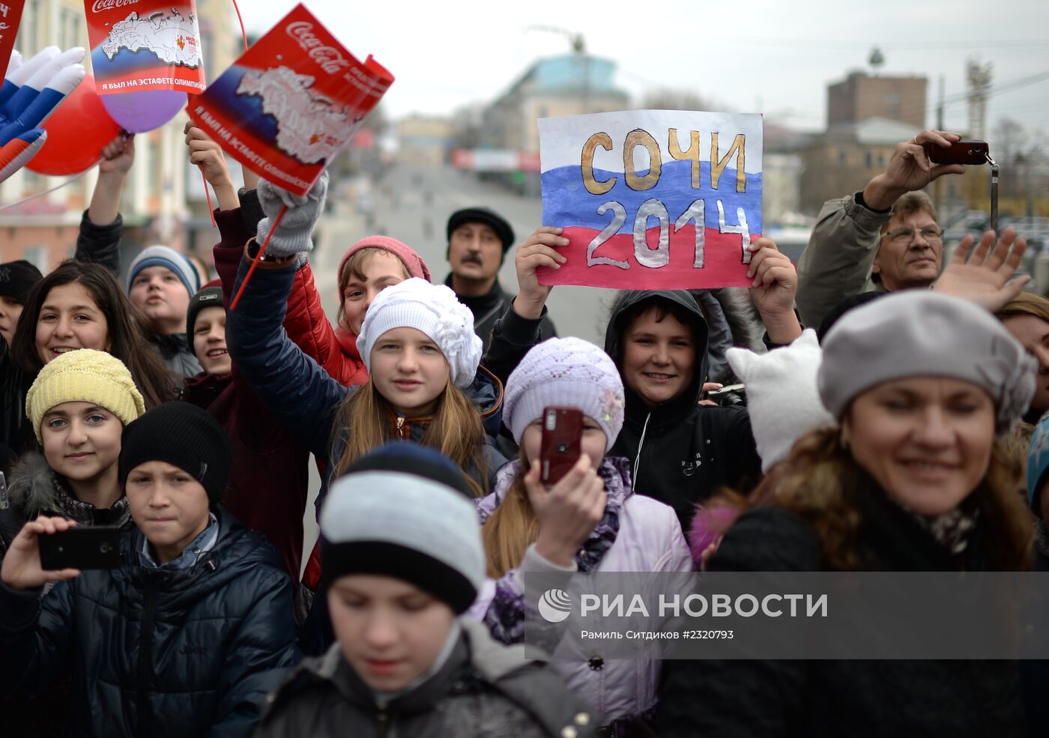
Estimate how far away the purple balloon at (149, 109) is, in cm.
405.1
